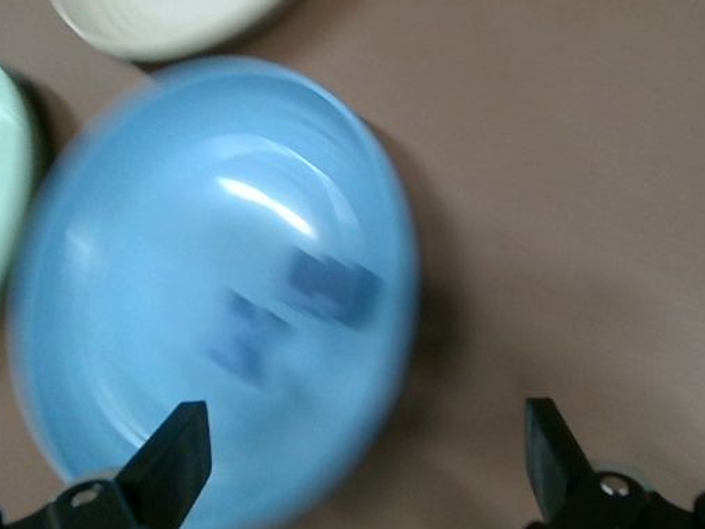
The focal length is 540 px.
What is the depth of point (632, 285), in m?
0.195
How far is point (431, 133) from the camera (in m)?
0.234
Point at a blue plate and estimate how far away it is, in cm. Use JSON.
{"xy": [220, 245], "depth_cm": 25.0}
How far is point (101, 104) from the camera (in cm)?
30.7
